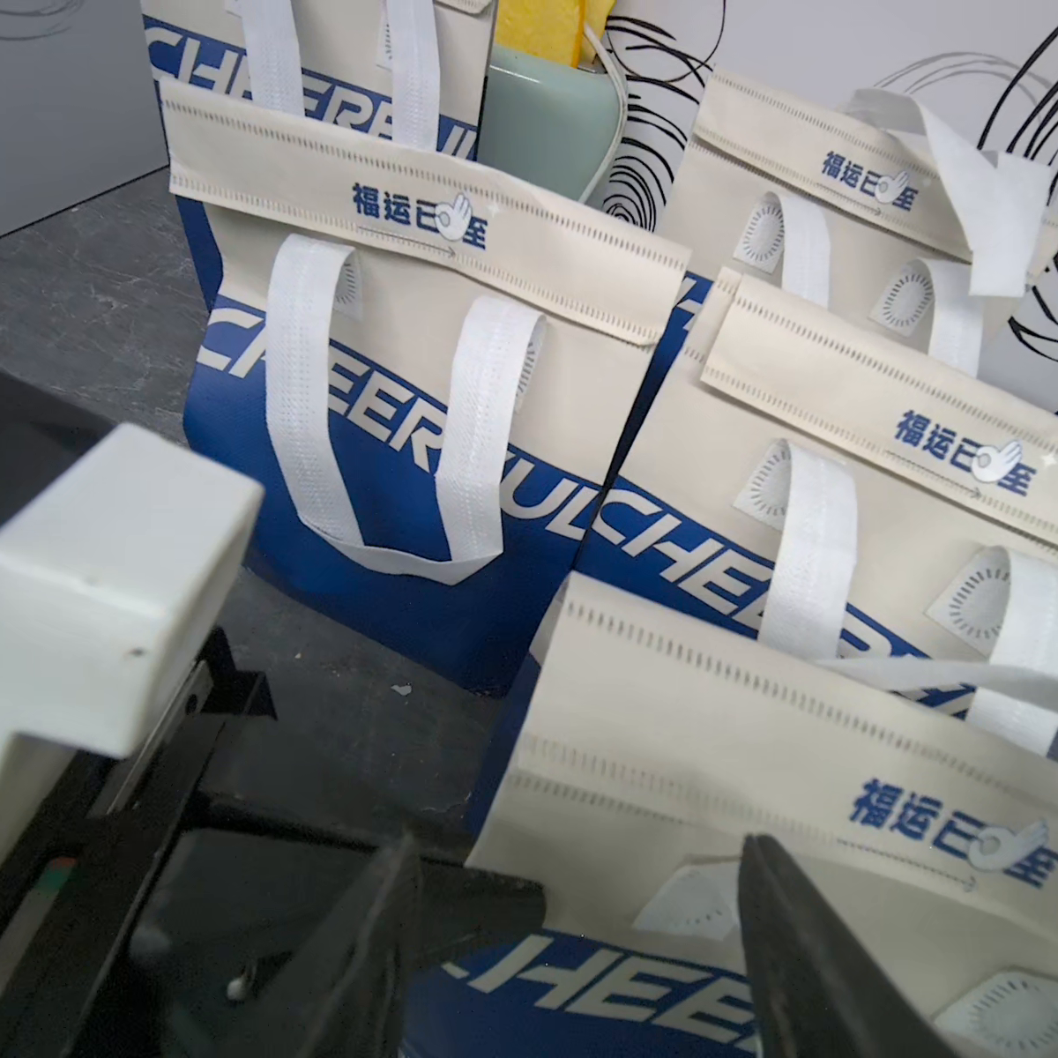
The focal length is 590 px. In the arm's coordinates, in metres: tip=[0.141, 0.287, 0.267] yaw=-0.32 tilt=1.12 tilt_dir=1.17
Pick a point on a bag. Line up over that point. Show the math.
Bag: at (400, 255)
Spot straight below the gripper: (545, 907)
Offset right in the image ~ -0.070 m
Offset up in the image ~ 0.201 m
Image right, in the arm's axes = (cos(yaw), sin(yaw)) = (cos(-0.32), sin(-0.32)) = (0.949, -0.315)
Image up, in the arm's axes = (-sin(yaw), cos(yaw)) = (0.315, 0.949)
Move = offset right * image right + offset up * image up = -0.070 * (0.949, -0.315) + 0.201 * (0.315, 0.949) = (-0.003, 0.213) m
New position = tip + move = (0.141, 0.287) + (-0.003, 0.213) = (0.138, 0.500) m
Length of the move = sqrt((-0.003)**2 + 0.213**2) = 0.213 m
Lined up before the move (within 0.02 m)? 0.213 >= 0.02, so no
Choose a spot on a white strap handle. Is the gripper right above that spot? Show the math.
White strap handle: at (501, 328)
Spot straight below the gripper: (545, 907)
Offset right in the image ~ -0.027 m
Offset up in the image ~ 0.157 m
Image right, in the arm's axes = (cos(yaw), sin(yaw)) = (cos(-0.32), sin(-0.32)) = (0.949, -0.315)
Image up, in the arm's axes = (-sin(yaw), cos(yaw)) = (0.315, 0.949)
Move = offset right * image right + offset up * image up = -0.027 * (0.949, -0.315) + 0.157 * (0.315, 0.949) = (0.024, 0.157) m
New position = tip + move = (0.141, 0.287) + (0.024, 0.157) = (0.165, 0.444) m
Length of the move = sqrt(0.024**2 + 0.157**2) = 0.159 m
Lined up (within 0.02 m)? 0.159 >= 0.02, so no
